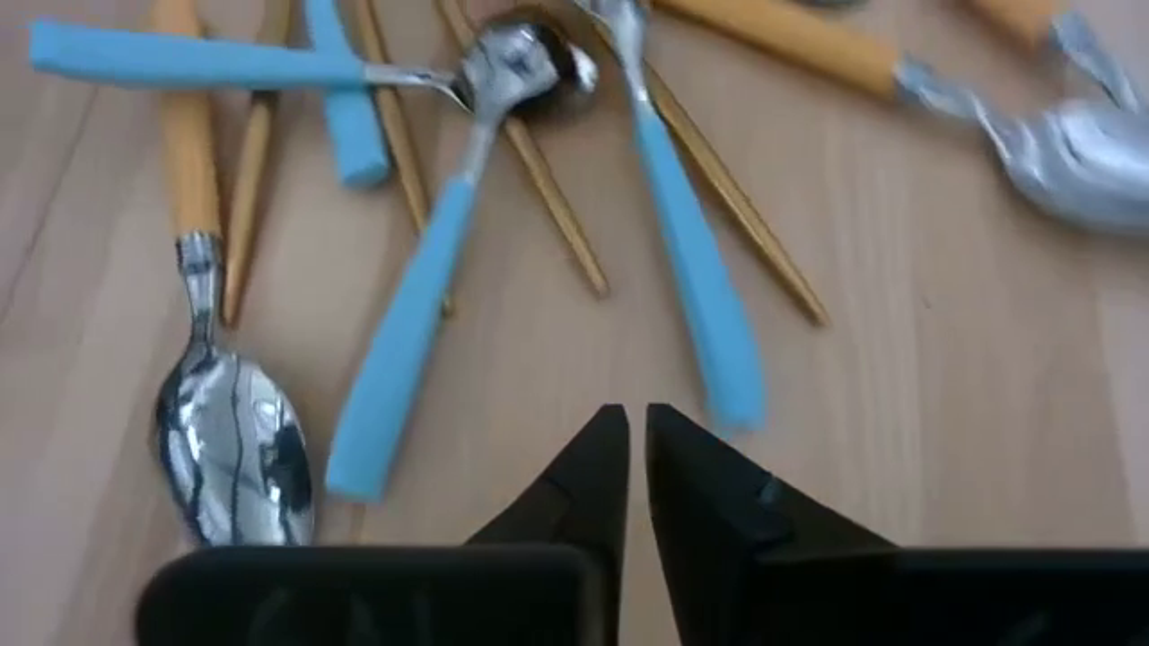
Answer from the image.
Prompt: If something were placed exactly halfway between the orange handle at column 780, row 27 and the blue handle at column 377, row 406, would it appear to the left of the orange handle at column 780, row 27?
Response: Yes

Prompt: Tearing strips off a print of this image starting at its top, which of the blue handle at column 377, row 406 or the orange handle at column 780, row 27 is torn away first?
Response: The orange handle

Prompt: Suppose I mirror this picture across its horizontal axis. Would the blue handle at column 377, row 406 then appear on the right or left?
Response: Left

